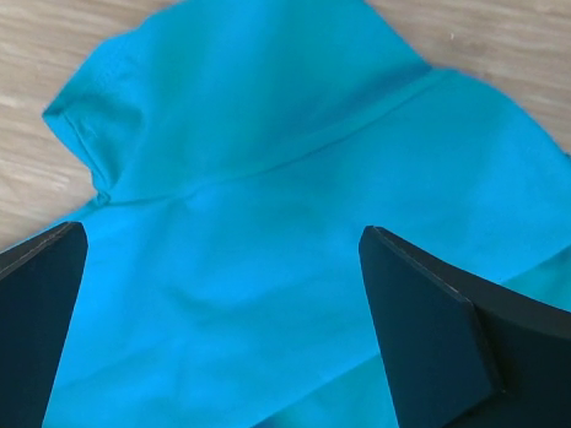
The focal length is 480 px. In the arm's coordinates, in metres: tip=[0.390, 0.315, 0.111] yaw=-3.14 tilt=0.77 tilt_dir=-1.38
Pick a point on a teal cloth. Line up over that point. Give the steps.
Teal cloth: at (263, 123)
Spot straight below the gripper: (251, 199)
Offset right in the image ≈ 0.005 m
Offset up in the image ≈ 0.036 m
Image right, in the arm's axes = (cos(yaw), sin(yaw)) = (cos(-3.14), sin(-3.14)) = (-1.000, -0.002)
Image up, in the arm's axes = (-sin(yaw), cos(yaw)) = (0.002, -1.000)
Move = offset right * image right + offset up * image up = 0.005 * (-1.000, -0.002) + 0.036 * (0.002, -1.000) = (-0.005, -0.036) m
Target = tip + move = (0.390, 0.315) + (-0.005, -0.036) = (0.385, 0.279) m
Length of the move = sqrt((-0.005)^2 + (-0.036)^2) = 0.036 m
Lined up before the move (within 0.02 m)? 0.036 >= 0.02, so no
